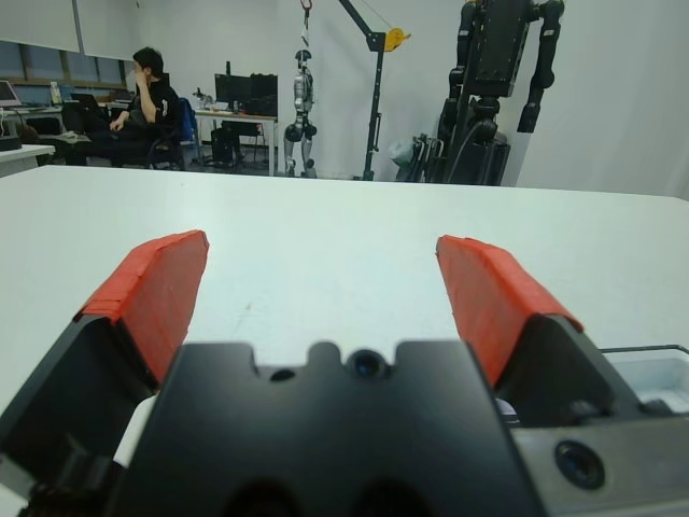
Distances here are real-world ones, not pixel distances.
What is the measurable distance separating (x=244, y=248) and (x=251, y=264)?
0.04m

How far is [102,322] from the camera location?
0.07 metres

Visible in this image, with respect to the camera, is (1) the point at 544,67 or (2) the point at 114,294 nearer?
(2) the point at 114,294

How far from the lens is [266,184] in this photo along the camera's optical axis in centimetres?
60.7

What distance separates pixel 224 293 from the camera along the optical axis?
254 mm

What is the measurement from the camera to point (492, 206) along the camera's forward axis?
547mm

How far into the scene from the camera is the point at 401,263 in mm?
322

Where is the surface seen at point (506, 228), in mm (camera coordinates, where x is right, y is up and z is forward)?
(245, 58, 438)

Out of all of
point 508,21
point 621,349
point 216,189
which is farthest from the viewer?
point 508,21

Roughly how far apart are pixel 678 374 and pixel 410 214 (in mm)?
345

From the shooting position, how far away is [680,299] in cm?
28.4

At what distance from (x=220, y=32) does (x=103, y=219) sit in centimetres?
381.1

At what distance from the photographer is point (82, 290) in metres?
0.25

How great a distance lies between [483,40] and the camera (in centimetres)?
141.4

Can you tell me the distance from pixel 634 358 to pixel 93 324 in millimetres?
240

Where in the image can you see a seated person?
(146, 103)

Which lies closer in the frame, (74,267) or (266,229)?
(74,267)

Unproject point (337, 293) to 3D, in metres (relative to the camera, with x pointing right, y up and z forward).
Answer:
(0.010, -0.018, 0.263)
